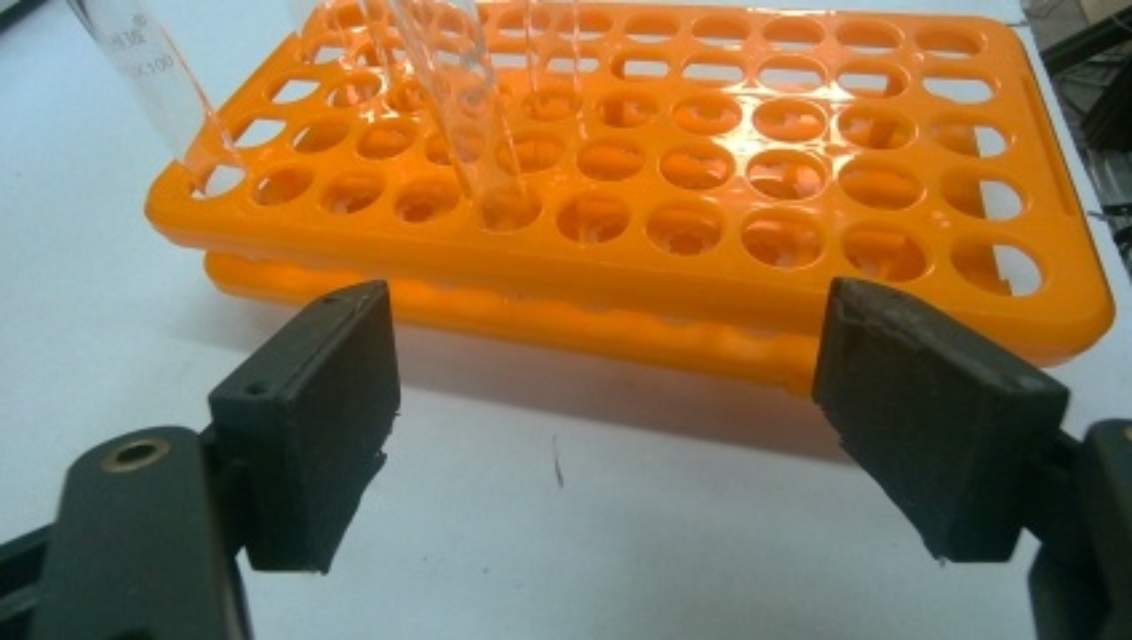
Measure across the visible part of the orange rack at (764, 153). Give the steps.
True span ≈ 24.2 cm
Edge pixels: (162, 173), (1080, 212)
Span in pixels = √((1080 - 162)² + (212 - 173)²) = 919 px
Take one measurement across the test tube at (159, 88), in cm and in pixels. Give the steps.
True span ≈ 1.4 cm
Edge pixels: (139, 102), (188, 69)
Span in pixels = √((188 - 139)² + (102 - 69)²) = 59 px
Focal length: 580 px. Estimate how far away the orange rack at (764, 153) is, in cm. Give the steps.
Depth = focal length × true span / span in pixels = 580 × 24.2 / 919 = 15.3 cm
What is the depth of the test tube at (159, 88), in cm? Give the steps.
Depth = focal length × true span / span in pixels = 580 × 1.4 / 59 = 13.8 cm
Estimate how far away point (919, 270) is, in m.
0.130
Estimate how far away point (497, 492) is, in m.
0.157
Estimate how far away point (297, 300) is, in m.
0.177
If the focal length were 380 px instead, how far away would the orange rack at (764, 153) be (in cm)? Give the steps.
Depth = focal length × true span / span in pixels = 380 × 24.2 / 919 = 10.0 cm
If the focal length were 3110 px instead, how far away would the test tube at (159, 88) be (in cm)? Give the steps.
Depth = focal length × true span / span in pixels = 3110 × 1.4 / 59 = 73.8 cm
